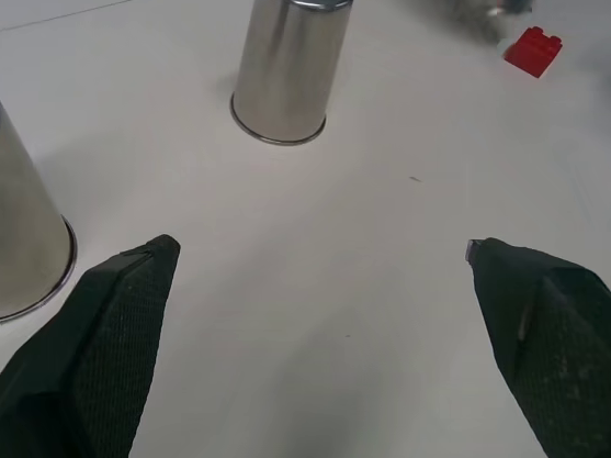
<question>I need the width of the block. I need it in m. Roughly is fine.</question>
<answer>0.03 m</answer>
